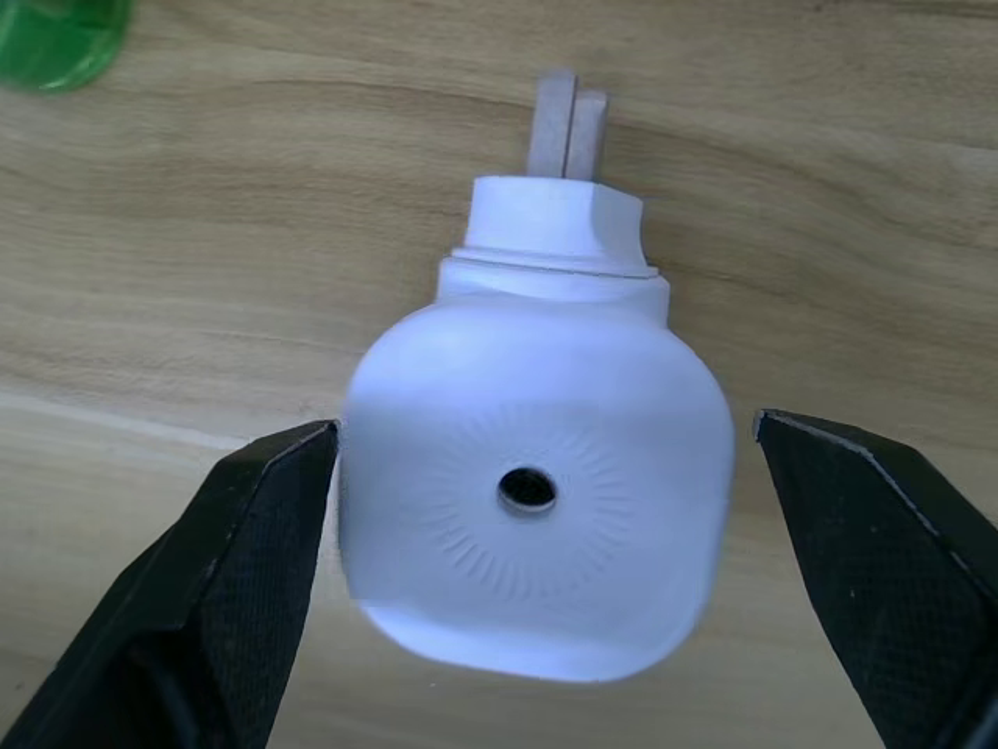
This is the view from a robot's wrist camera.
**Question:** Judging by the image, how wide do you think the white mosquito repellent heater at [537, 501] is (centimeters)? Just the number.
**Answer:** 5.0

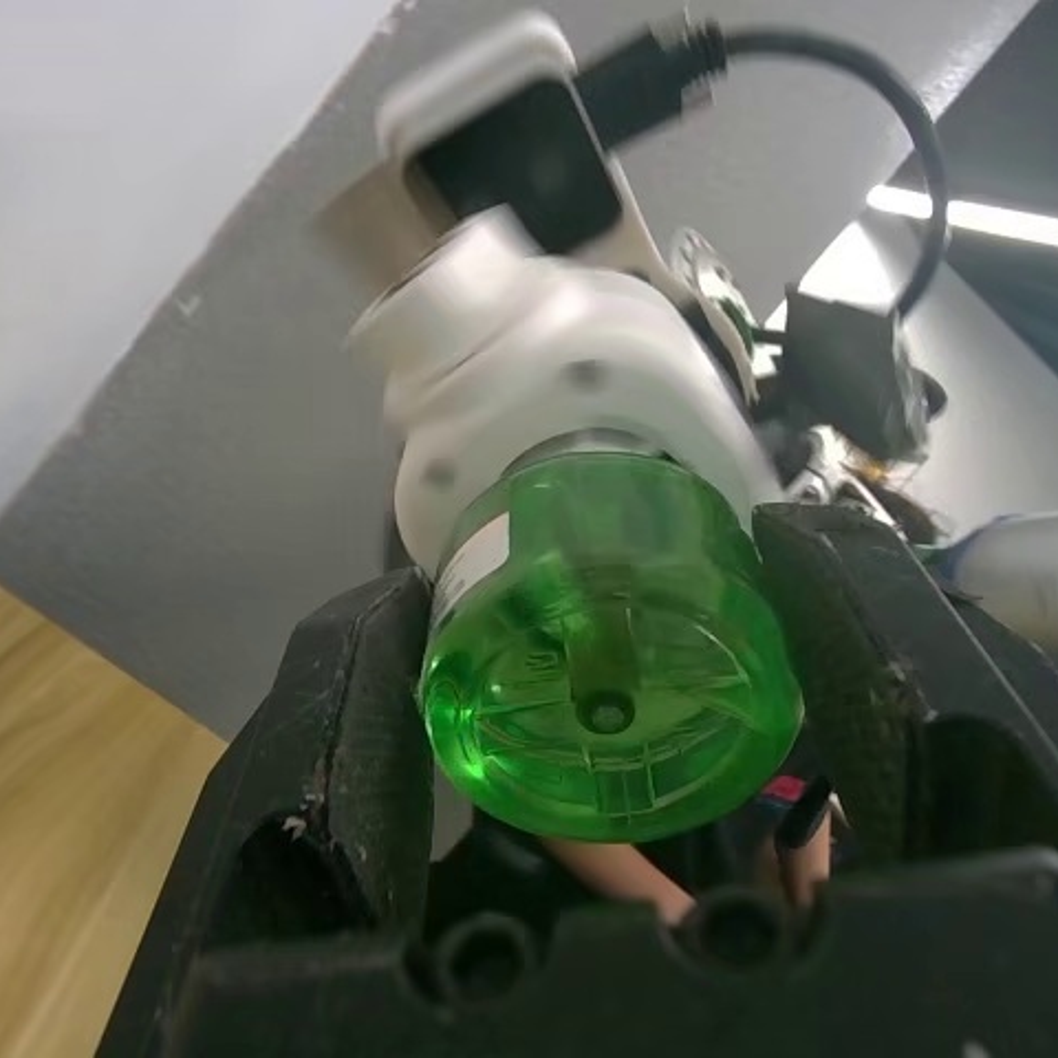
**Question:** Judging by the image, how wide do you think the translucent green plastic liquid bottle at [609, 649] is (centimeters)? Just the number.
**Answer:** 4.0

